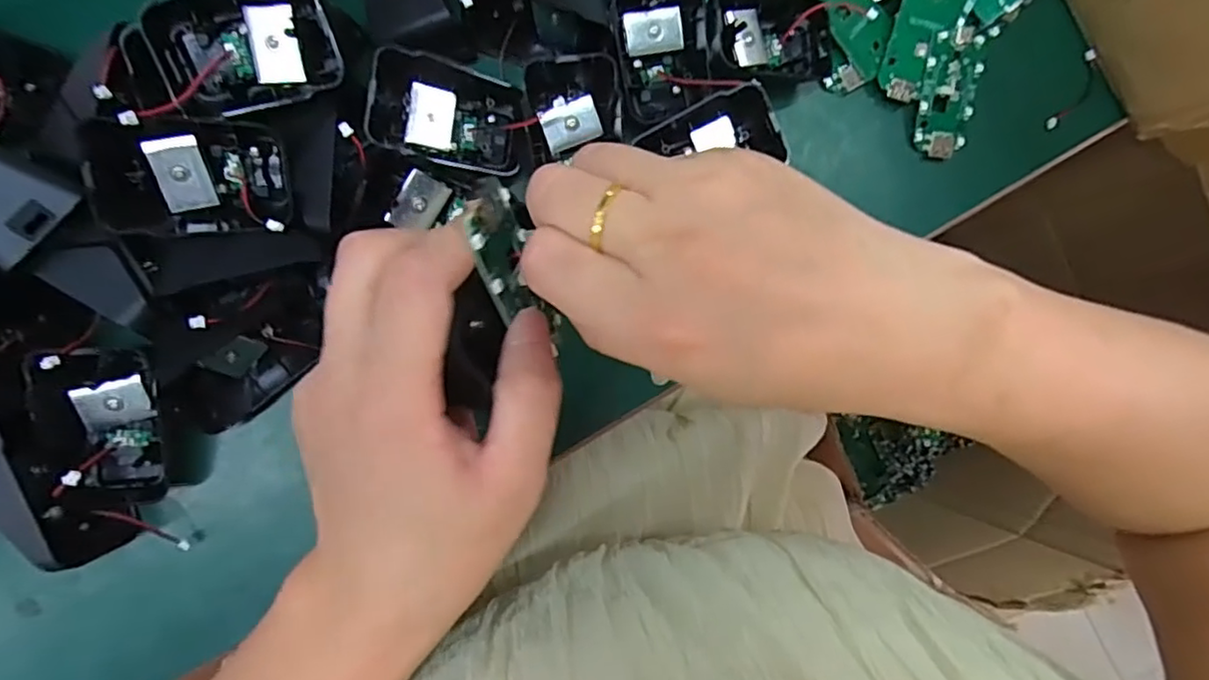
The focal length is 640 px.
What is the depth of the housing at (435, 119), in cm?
29.6
